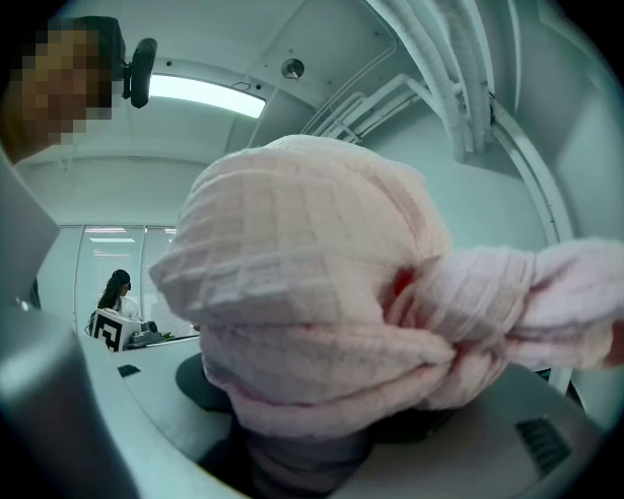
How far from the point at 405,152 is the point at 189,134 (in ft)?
9.110

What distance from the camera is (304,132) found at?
1.663m

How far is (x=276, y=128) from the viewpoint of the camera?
172.1 cm

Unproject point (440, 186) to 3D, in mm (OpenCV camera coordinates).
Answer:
(1121, -555, 1046)

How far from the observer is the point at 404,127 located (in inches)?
48.40

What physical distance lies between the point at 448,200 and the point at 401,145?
766mm

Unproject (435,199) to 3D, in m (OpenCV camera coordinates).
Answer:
(1.083, -0.443, 1.093)

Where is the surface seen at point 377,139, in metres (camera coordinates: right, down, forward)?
(0.772, -1.297, 1.495)

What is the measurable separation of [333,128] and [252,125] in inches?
47.42

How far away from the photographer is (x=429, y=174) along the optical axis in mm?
1112

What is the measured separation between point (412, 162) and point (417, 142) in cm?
22.8

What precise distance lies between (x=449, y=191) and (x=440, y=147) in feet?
1.423

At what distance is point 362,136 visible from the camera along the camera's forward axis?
1388mm

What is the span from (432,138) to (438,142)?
0.257ft

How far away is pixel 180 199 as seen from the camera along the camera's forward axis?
194.7 cm

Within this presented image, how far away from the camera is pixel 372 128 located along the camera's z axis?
1.283 meters

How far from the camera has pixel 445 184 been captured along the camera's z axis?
1009mm

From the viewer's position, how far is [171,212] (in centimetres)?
188.8
